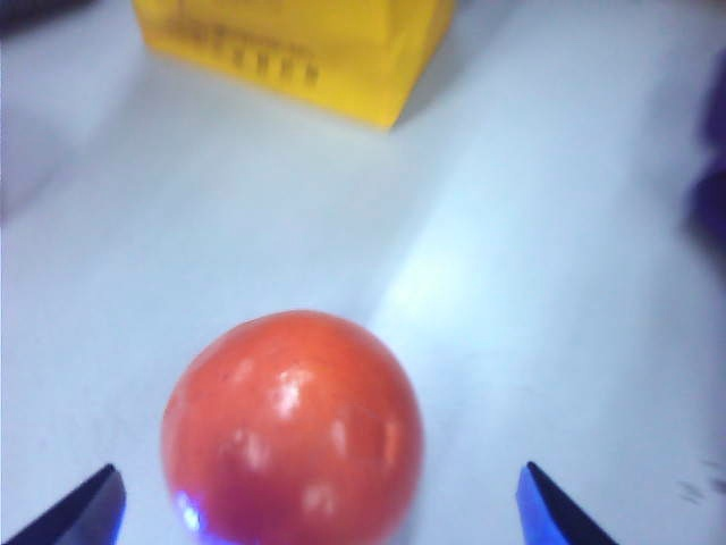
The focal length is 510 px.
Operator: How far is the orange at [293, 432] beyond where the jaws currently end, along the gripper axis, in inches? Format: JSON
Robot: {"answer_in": 1.3}
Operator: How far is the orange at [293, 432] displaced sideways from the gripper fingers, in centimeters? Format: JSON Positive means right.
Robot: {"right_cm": -1.2}
